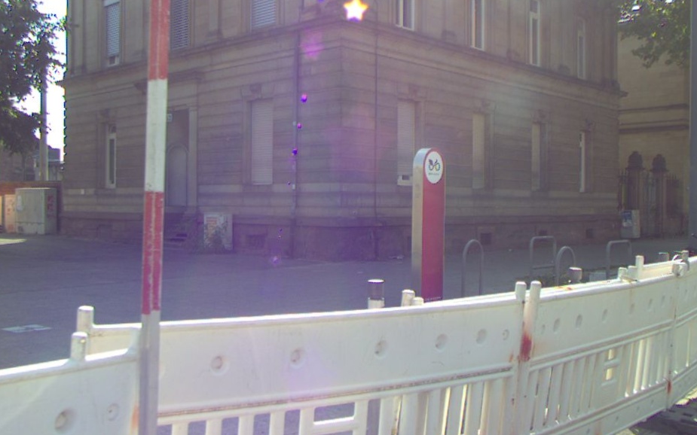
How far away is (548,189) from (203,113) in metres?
11.3

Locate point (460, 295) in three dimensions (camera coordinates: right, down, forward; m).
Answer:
(1.62, 1.11, 11.30)

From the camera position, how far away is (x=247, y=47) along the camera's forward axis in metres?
19.0

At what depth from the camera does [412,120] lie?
1948cm

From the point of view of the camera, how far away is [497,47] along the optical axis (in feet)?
72.9

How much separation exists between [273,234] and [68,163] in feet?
34.4

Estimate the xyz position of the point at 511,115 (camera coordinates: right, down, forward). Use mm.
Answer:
(4788, -2914, 22717)

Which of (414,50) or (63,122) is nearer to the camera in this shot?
(414,50)

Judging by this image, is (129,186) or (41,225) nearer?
(129,186)

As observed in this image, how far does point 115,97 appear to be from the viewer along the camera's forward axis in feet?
75.5

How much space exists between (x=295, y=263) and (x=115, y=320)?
825cm

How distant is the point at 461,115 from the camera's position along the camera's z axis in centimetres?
2064

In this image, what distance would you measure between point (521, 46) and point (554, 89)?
2157 mm

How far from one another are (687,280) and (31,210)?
24931 millimetres

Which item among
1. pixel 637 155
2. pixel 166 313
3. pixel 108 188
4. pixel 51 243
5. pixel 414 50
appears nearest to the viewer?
pixel 166 313

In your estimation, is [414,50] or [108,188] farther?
[108,188]

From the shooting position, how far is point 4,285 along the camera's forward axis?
38.9ft

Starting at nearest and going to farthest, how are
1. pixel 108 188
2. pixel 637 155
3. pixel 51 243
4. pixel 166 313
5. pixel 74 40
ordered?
pixel 166 313 < pixel 51 243 < pixel 108 188 < pixel 74 40 < pixel 637 155

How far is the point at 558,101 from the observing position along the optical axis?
25037 mm

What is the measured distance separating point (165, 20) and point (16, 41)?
2069cm

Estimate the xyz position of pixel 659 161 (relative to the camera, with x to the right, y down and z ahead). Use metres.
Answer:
(13.00, -2.30, 32.80)

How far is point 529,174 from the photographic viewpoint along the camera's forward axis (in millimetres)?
23529

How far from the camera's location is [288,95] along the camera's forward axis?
59.0 ft
